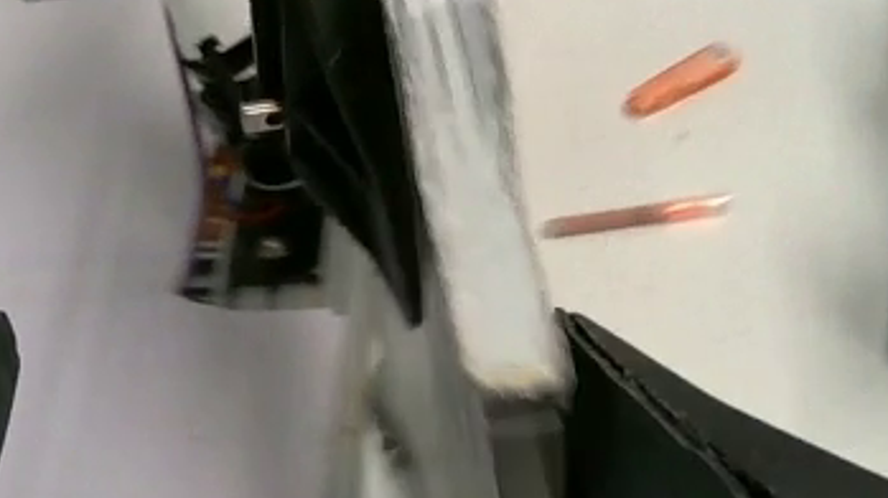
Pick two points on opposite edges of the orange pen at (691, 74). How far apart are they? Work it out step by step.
Physical span ≈ 9.0 cm
Endpoints: (627, 107), (734, 53)
Span in pixels = √((734 - 627)² + (107 - 53)²) = 120 px
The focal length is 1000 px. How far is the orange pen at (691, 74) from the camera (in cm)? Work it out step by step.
Distance from the camera = focal length × physical span / span in pixels = 1000 × 9.0 / 120 = 75.0 cm
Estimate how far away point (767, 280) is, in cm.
61.5
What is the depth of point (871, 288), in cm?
59.6
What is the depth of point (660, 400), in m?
0.107
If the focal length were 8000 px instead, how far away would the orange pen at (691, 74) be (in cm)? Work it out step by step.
Distance from the camera = focal length × physical span / span in pixels = 8000 × 9.0 / 120 = 600.0 cm
